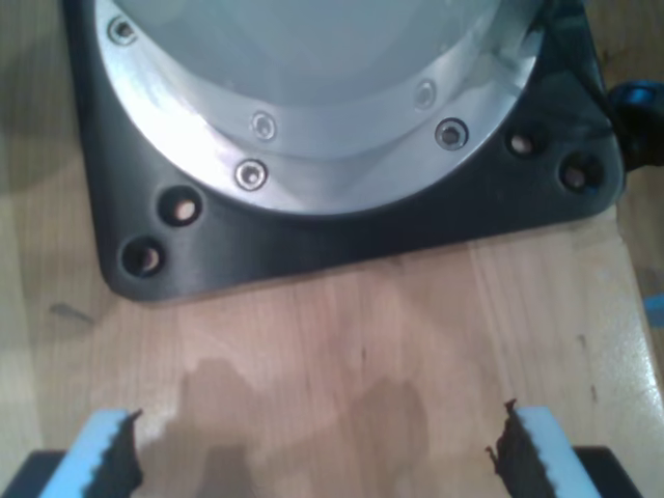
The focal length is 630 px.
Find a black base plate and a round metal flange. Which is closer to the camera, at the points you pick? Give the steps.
Black base plate: pixel (501, 192), depth ≈ 17.5 cm
Round metal flange: pixel (335, 163), depth ≈ 14.1 cm
Compare the depths: 14.1 < 17.5
Closer: round metal flange
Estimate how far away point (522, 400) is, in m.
0.173
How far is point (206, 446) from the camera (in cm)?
17.5
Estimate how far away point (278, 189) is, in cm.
16.2
